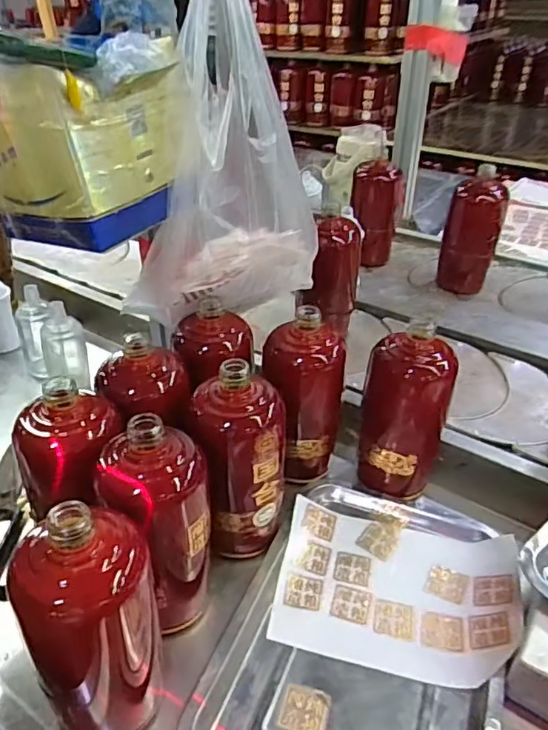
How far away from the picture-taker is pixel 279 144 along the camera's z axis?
0.508 metres

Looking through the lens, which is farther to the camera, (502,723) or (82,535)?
(502,723)

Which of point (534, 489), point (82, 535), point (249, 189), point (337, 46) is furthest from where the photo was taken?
point (337, 46)

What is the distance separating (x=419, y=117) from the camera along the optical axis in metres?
1.079

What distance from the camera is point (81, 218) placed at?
0.438m

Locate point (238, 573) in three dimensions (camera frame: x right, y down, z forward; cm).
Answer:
(-3.4, 19.4, 51.5)

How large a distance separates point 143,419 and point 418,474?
324mm

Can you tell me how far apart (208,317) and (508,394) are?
16.06 inches

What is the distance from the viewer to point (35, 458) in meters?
0.432

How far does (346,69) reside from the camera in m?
1.751

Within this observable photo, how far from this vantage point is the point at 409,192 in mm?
1182

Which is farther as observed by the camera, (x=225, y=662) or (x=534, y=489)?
(x=534, y=489)

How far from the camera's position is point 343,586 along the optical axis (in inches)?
19.74

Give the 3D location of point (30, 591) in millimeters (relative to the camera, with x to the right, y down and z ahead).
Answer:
(-139, 129, 313)

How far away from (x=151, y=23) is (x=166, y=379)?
304mm

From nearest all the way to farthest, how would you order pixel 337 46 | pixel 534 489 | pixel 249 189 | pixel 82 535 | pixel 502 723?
pixel 82 535 < pixel 502 723 < pixel 249 189 < pixel 534 489 < pixel 337 46

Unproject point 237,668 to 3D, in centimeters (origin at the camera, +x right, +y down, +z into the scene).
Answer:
(-2.8, 23.4, 42.7)

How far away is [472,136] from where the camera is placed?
2445mm

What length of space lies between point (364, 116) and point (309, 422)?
1446mm

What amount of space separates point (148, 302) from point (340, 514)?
294 millimetres

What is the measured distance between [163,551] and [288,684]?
140 mm

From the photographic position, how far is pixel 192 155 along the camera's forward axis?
494 millimetres

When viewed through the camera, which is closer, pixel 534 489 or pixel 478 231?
pixel 534 489
